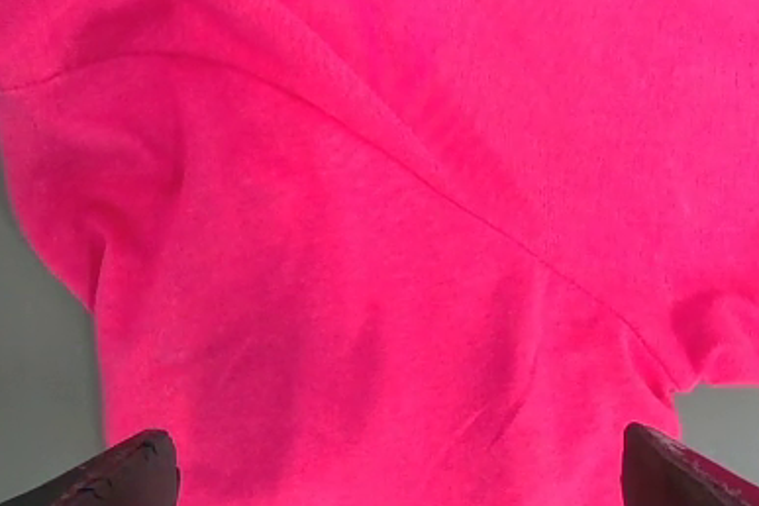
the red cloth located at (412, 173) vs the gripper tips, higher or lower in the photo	higher
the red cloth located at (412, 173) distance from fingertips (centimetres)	9
